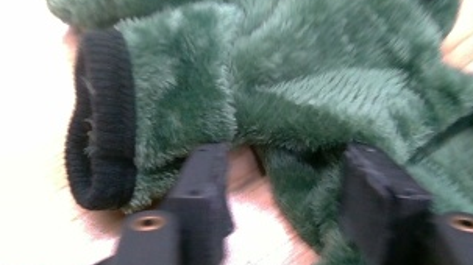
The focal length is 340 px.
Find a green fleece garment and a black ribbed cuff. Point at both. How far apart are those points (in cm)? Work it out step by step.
Green fleece garment: pixel (286, 66), depth ~ 10.9 cm
Black ribbed cuff: pixel (100, 167), depth ~ 9.4 cm
Difference in the image plane ~ 6.2 cm
Depth difference = 10.9 - 9.4 = 1.5 cm
Total distance = sqrt(difference in the image plane**2 + depth difference**2) = sqrt(6.2**2 + 1.5**2) = 6.4 cm
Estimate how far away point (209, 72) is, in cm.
10.2
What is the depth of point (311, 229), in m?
0.109
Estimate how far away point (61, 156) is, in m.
0.115
